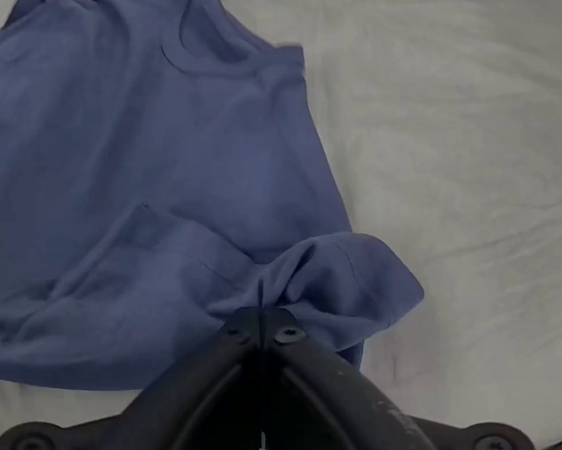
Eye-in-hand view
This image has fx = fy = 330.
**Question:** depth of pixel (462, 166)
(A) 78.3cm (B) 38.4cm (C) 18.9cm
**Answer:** C

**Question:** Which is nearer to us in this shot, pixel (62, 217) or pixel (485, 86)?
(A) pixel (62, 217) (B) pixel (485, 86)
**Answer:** A

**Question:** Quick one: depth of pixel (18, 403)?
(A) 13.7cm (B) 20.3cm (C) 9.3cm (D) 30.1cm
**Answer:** A

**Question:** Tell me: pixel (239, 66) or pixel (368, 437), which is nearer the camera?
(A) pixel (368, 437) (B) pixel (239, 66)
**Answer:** A

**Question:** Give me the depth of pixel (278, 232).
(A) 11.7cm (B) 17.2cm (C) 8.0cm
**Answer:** B

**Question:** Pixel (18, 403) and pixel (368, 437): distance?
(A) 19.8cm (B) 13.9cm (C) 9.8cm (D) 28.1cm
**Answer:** A

